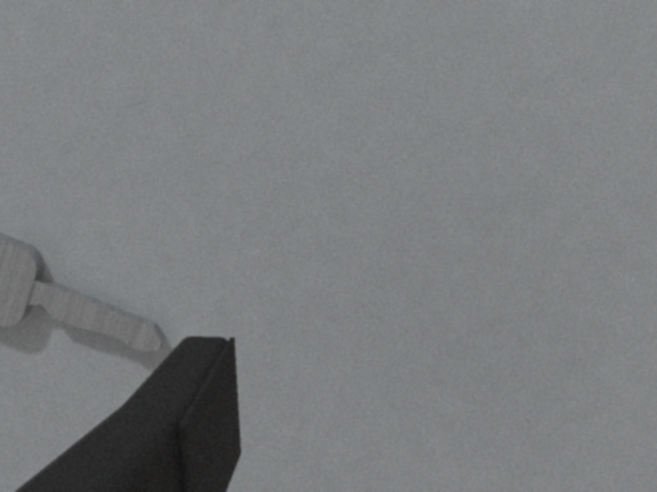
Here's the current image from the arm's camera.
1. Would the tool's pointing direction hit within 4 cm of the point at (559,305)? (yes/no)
Yes.
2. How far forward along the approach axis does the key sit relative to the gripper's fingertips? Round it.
3 cm.
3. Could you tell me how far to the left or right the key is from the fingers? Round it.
9 cm to the left.
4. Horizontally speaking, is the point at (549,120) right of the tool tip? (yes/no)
Yes.
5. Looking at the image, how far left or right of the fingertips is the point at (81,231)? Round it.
8 cm to the left.
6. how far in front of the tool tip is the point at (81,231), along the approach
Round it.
4 cm.
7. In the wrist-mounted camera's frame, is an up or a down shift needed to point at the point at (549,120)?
Up.
